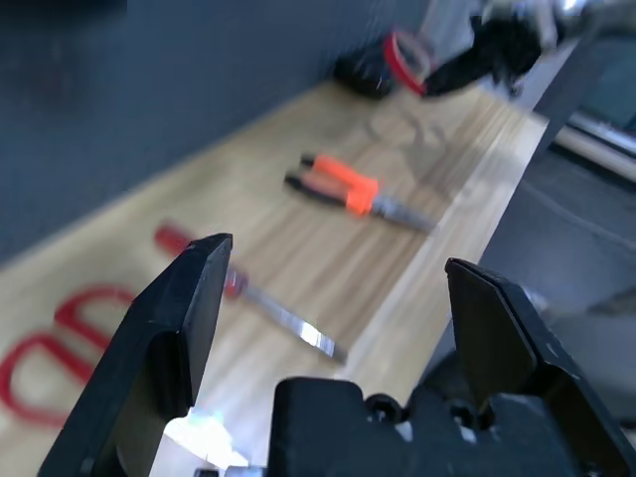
Input: Along the viewing direction, how far away is the orange-and-black-handled pliers at (343,189)? Measure in cm. Answer in a sentence.
Output: The orange-and-black-handled pliers at (343,189) are at a depth of 40.1 cm.
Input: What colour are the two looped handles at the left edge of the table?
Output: The two looped handles are red.
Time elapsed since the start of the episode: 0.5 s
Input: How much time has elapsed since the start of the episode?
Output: The elapsed time since the start of the episode is 0.5 s.
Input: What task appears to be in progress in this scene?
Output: Handling tools on a tabletop
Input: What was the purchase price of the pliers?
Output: The purchase price of the pliers cannot be determined from the photo.
Input: What's the distance to pixel (384,278) from the camera position? Measure in cm. Answer in a sentence.
Output: The distance from the camera to pixel (384,278) comes out to 33.5 cm.
